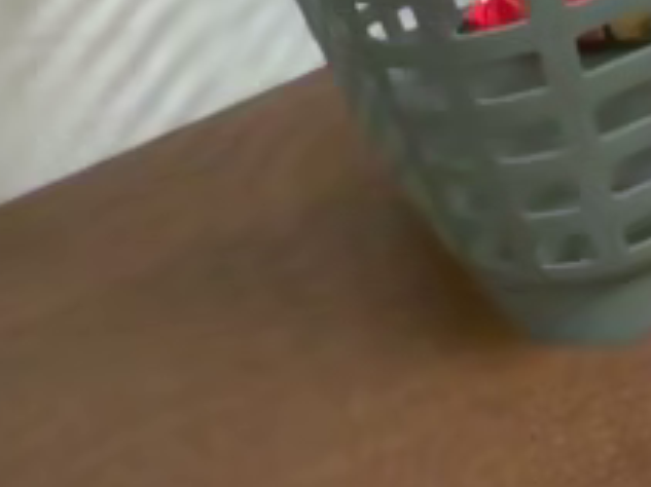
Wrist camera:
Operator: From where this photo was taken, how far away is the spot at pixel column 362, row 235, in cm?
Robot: The spot at pixel column 362, row 235 sits 46.2 centimetres from the camera.
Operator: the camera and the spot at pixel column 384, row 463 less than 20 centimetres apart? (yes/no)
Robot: No
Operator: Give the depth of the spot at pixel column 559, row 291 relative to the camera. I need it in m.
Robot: The spot at pixel column 559, row 291 lies at roughly 0.333 metres from the camera.
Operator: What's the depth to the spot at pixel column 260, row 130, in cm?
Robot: The depth of the spot at pixel column 260, row 130 is 58.6 centimetres.
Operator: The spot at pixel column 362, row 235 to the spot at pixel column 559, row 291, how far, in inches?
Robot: distance from the spot at pixel column 362, row 235 to the spot at pixel column 559, row 291 is roughly 5.7 inches
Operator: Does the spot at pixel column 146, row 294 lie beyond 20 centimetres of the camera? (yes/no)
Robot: Yes
